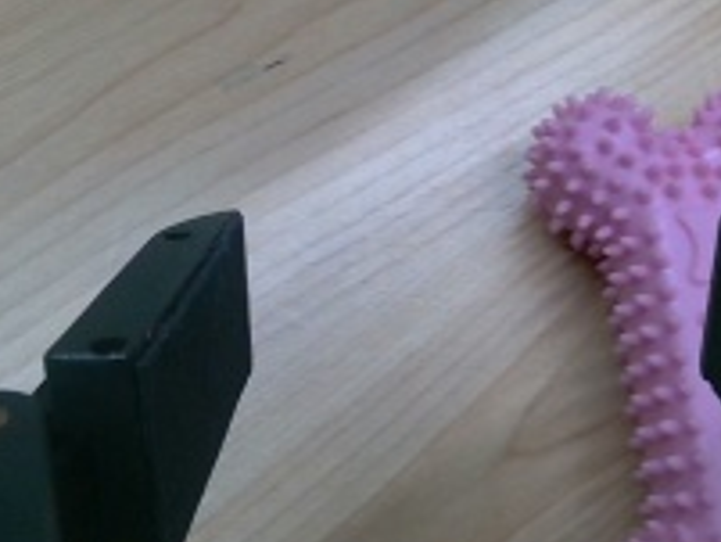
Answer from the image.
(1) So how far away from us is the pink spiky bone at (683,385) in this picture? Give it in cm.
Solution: 13.7 centimeters.
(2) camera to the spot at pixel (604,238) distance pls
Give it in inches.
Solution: 6.1 inches.
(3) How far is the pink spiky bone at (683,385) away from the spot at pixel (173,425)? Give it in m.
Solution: 0.097 meters.
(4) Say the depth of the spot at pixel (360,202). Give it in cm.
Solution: 17.9 centimeters.
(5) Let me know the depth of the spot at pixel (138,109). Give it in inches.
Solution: 7.5 inches.
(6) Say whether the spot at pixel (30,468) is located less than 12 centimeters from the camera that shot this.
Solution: Yes.
